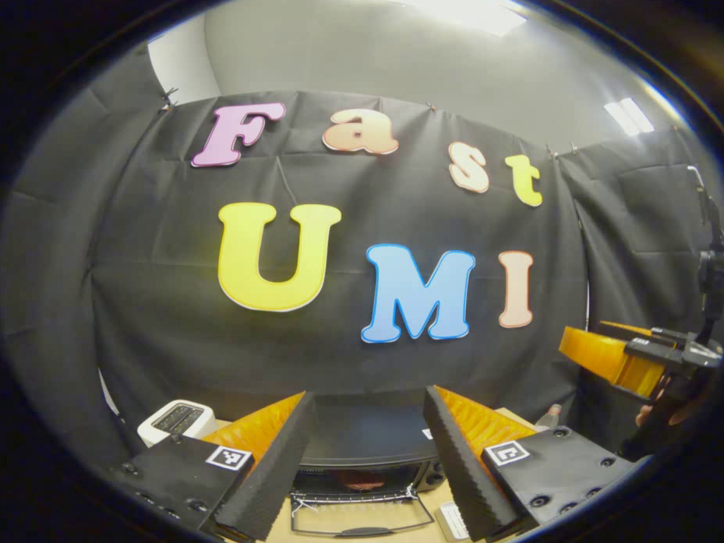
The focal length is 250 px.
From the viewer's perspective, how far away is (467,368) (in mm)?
710

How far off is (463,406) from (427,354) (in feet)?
2.055

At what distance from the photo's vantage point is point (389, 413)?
18.94 inches

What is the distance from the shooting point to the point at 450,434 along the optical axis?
83 mm

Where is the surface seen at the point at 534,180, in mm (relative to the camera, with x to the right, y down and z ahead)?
(742, -456, 821)

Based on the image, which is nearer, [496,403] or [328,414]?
[328,414]

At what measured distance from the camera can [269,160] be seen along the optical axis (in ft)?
2.203

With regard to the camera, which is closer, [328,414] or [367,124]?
[328,414]

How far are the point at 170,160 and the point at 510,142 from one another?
1.356 meters

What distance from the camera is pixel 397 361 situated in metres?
0.673

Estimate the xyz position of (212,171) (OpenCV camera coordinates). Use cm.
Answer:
(-47.3, -36.4, 62.8)

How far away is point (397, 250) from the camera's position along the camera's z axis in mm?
703

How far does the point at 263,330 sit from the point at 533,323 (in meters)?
0.928

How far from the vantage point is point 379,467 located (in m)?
0.282

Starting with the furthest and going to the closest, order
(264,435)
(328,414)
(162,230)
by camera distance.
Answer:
(162,230), (328,414), (264,435)

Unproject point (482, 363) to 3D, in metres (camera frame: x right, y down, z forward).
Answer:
(0.406, 0.349, 0.718)

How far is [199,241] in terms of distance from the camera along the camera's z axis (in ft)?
1.969

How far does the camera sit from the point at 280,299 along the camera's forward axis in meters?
0.627

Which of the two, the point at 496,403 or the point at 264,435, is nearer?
the point at 264,435

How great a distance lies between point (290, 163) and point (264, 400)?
0.817 m

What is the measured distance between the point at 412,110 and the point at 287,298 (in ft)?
2.949

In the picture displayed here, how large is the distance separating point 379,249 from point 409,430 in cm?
52.5

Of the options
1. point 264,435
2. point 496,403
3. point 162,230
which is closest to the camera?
point 264,435
